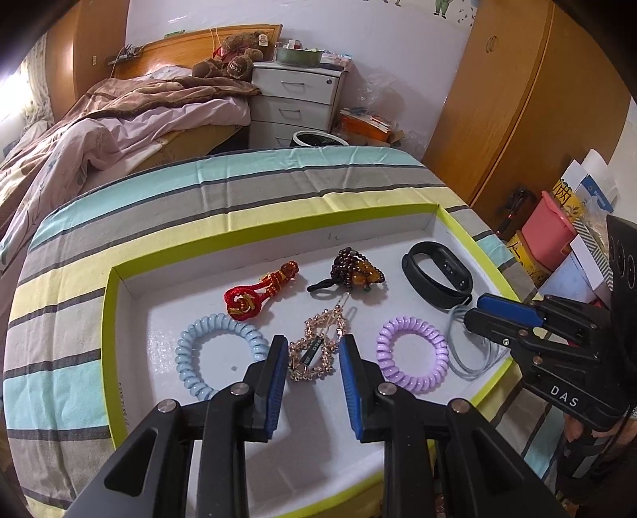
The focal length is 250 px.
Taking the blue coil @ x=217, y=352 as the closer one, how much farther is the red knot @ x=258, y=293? About 23 millimetres further away.
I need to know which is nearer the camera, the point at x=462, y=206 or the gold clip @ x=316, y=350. That's the gold clip @ x=316, y=350.
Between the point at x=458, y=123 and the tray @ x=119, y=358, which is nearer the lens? Closer: the tray @ x=119, y=358
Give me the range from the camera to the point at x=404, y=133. 1280 millimetres or so.
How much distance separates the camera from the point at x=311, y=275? Approximately 172 millimetres.
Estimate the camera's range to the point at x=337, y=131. Estimated at 1126 millimetres.
